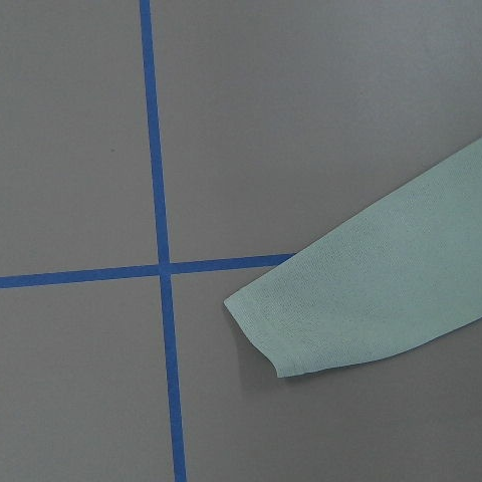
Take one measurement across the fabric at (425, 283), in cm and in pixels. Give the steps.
Real size ≈ 13.6 cm
Opposite edges: (377, 202), (452, 329)
Apparent size = √((452 - 377)² + (329 - 202)²) = 147 px
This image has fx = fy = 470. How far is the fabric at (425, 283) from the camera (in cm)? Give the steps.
Distance = focal length · real size / apparent size = 470 · 13.6 / 147 = 43.5 cm
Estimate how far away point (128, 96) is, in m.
0.436
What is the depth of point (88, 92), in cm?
43.3
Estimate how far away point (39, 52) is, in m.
0.433
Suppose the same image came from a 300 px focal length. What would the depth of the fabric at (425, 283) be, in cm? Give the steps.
Distance = focal length · real size / apparent size = 300 · 13.6 / 147 = 27.8 cm
